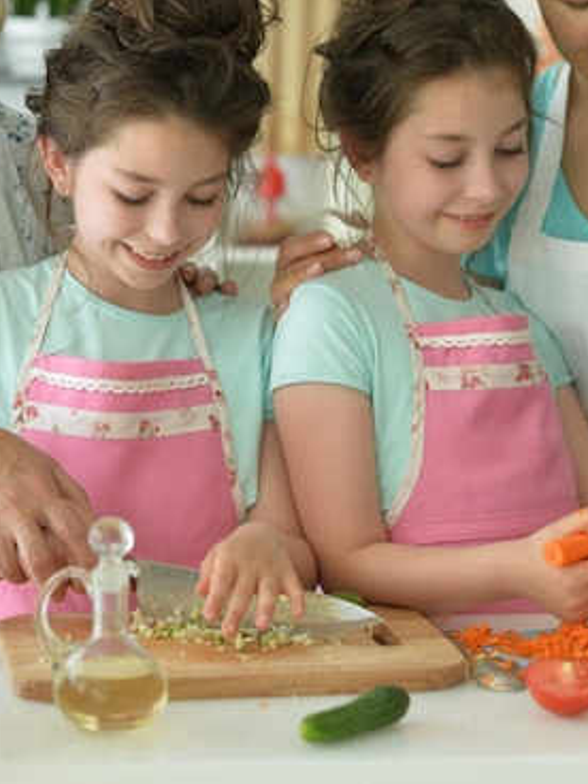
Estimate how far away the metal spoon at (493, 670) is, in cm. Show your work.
Edge pixels: (470, 671), (523, 671)
True size across the line of sight ≈ 4.0 cm
Apparent size = 523 - 470 = 53 px
Focal length ≈ 3020 px
Distance = focal length * true size / apparent size = 3020 * 4.0 / 53 = 227.9 cm
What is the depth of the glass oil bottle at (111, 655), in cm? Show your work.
Edge pixels: (92, 524), (136, 729)
True size across the line of sight ≈ 14.8 cm
Apparent size = sqrt((136 - 92)^2 + (729 - 524)^2) = 210 px
Distance = focal length * true size / apparent size = 3020 * 14.8 / 210 = 212.8 cm
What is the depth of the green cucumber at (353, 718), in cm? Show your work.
Edge pixels: (302, 739), (409, 696)
True size across the line of sight ≈ 8.3 cm
Apparent size = sqrt((409 - 302)^2 + (739 - 696)^2) = 115 px
Distance = focal length * true size / apparent size = 3020 * 8.3 / 115 = 218.0 cm
